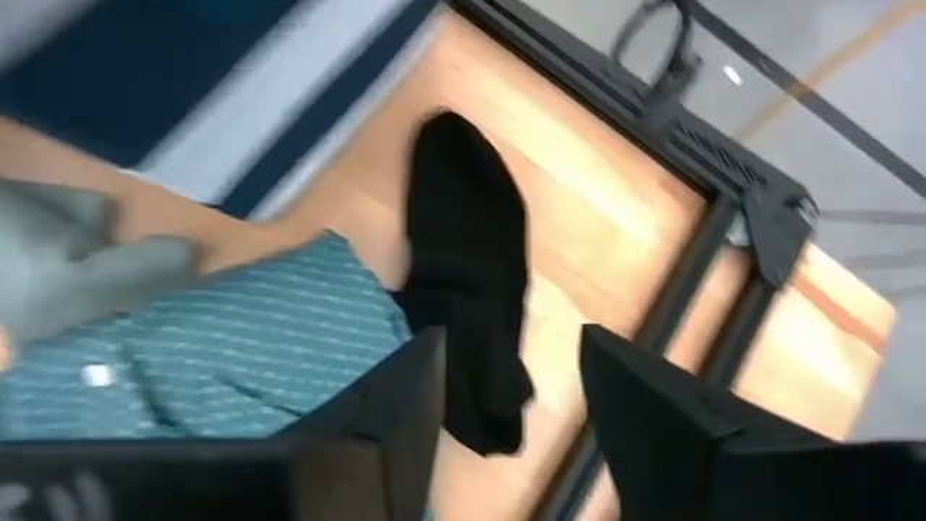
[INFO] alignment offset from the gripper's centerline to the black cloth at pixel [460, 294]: left 1.4 cm, down 7.0 cm
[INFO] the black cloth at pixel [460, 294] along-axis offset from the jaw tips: 18.3 cm
